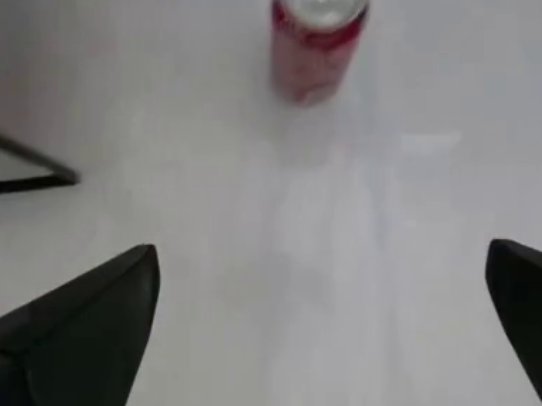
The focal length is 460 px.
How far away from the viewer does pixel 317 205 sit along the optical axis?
15.23 inches

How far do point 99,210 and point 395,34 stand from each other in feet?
0.990

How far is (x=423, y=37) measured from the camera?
407mm

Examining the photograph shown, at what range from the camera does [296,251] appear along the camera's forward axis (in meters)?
0.382

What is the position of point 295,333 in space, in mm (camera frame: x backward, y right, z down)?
(-373, 20, 105)

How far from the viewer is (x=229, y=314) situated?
1.229 ft

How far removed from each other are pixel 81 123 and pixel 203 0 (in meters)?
0.155

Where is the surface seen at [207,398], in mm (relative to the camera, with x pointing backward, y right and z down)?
(-366, -50, 155)

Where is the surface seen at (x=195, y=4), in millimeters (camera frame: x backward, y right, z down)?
(-411, -68, -179)

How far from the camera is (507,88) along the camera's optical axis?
40.1 cm

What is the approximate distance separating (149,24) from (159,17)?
11mm

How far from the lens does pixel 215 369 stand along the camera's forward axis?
14.53 inches

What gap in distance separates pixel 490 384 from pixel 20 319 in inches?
15.39

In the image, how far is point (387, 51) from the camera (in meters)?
0.405

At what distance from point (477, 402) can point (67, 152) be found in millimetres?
399

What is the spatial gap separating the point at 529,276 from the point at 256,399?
315 mm

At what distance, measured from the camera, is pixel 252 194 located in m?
0.388

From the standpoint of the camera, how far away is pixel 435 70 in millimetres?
403
